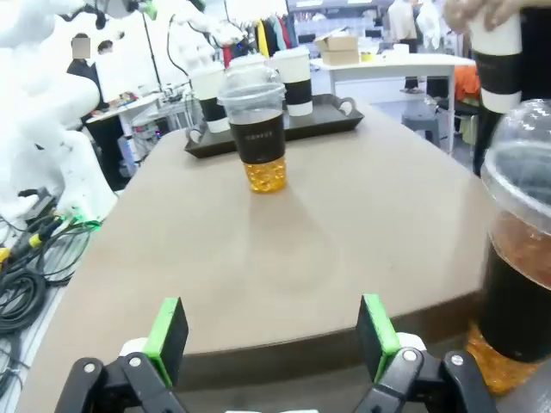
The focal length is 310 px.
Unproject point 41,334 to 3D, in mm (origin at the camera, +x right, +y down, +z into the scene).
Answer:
(-455, 233, 451)

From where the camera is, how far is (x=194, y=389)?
203 mm

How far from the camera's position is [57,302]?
53.1 centimetres

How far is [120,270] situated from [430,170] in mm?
462

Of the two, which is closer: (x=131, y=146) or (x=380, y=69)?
(x=380, y=69)

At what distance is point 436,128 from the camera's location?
2158 mm

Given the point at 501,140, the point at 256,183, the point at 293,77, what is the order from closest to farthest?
1. the point at 501,140
2. the point at 256,183
3. the point at 293,77

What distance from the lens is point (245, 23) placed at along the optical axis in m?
3.610

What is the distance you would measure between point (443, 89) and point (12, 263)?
15.529 feet

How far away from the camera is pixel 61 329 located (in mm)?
276

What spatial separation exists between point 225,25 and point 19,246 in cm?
220.1

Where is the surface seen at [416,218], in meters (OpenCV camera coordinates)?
(0.166, 0.004, 0.346)

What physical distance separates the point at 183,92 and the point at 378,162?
90.70 inches

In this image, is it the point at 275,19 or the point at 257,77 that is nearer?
the point at 257,77

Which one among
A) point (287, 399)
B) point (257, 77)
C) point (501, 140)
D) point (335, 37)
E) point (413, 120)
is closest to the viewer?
point (501, 140)

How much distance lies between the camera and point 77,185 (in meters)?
0.720

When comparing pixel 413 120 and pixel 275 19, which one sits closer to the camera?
pixel 413 120

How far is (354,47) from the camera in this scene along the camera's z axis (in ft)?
5.360

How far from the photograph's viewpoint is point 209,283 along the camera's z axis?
1.025ft

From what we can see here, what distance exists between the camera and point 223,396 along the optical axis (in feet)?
0.649

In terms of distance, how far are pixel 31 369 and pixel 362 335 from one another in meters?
0.331

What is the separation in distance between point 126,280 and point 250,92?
276 mm

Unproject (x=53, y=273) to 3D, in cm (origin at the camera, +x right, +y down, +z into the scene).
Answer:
(-52.8, 14.0, 60.0)
